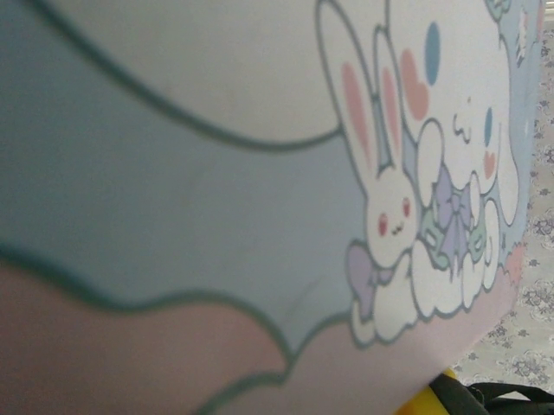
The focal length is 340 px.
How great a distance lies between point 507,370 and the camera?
0.548 metres

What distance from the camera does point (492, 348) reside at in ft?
1.832

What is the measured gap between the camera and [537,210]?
54.3cm

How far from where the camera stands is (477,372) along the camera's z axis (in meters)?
0.564

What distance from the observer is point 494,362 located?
0.556 metres

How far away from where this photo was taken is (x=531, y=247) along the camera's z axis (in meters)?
0.545
